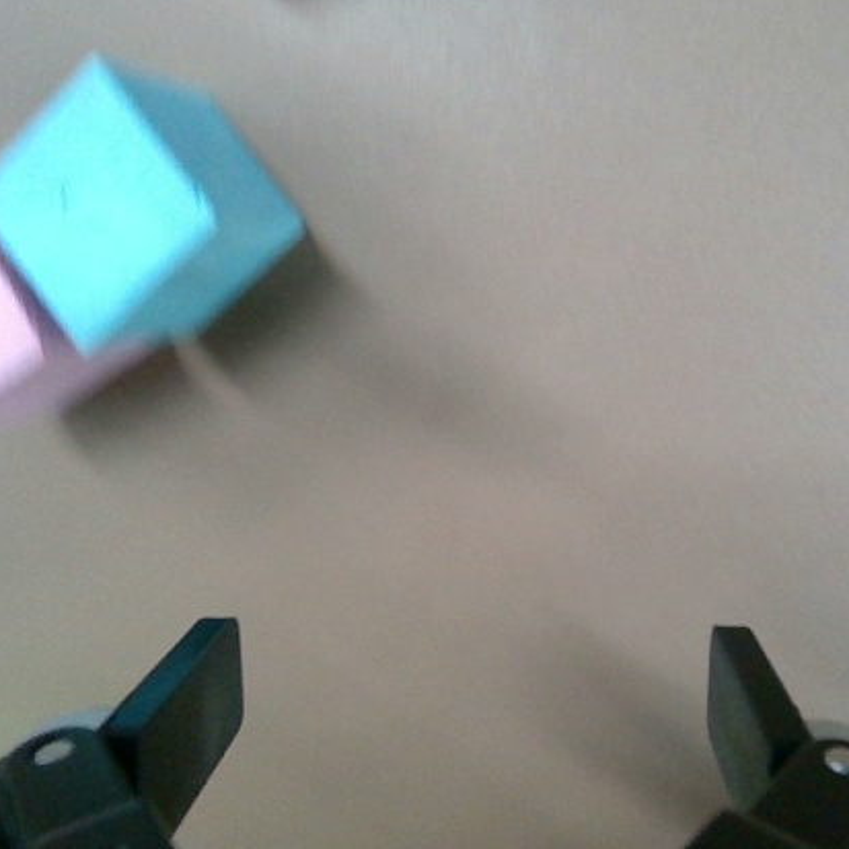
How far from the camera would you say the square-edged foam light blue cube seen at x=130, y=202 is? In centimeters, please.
22.8
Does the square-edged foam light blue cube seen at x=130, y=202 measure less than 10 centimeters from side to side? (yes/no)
yes
